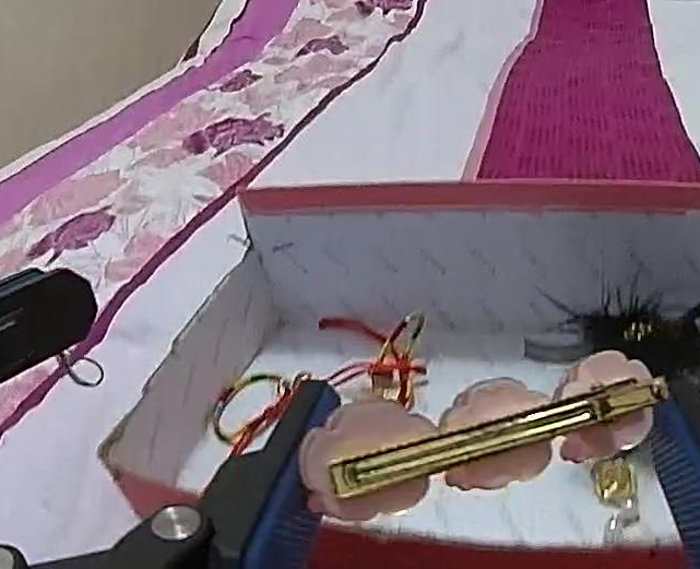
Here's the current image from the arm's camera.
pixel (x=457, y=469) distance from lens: 10.3 cm.
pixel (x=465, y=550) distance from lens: 19.2 cm.
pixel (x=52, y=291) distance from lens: 14.8 cm.
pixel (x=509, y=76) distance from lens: 70.2 cm.
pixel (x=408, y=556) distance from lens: 20.4 cm.
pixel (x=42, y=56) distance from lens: 179.8 cm.
